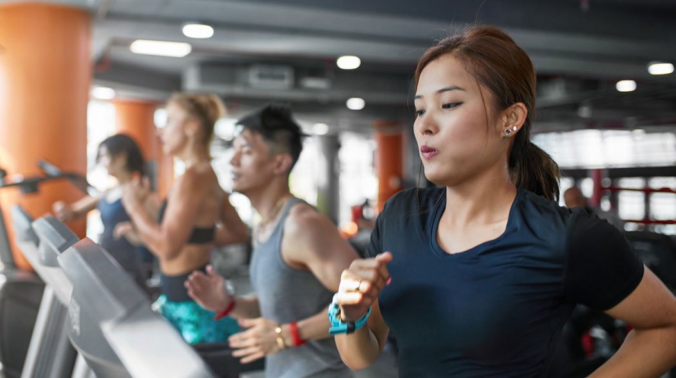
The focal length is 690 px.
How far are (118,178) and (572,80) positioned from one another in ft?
25.0

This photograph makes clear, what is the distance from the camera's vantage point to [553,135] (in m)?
11.8

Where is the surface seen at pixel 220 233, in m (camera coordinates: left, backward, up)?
(0.52, -3.09, -0.20)

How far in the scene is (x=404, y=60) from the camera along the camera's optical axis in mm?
8336

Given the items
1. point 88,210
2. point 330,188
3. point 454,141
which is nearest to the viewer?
point 454,141

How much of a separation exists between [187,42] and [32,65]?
2178 mm

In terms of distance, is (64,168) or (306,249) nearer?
(306,249)

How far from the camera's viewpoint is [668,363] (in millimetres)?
1083

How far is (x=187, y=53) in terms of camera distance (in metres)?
8.22

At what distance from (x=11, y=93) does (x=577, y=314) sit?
4.25m

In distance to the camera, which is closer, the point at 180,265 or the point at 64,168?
the point at 180,265

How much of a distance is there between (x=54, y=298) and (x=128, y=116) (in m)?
9.99

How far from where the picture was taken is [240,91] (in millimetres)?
10148

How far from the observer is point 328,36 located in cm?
676

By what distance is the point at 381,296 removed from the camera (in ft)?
3.74

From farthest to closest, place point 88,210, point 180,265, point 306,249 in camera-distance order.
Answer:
point 88,210
point 180,265
point 306,249

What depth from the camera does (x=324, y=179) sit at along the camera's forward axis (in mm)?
16141

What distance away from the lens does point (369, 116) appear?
13.4 m

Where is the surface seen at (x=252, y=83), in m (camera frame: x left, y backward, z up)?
(1.13, -9.16, 1.40)

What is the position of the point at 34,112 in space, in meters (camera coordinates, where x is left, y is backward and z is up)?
(2.25, -5.15, 0.57)

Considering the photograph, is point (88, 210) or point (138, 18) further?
point (138, 18)

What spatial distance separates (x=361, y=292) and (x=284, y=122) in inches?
52.1

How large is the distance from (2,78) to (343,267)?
170 inches
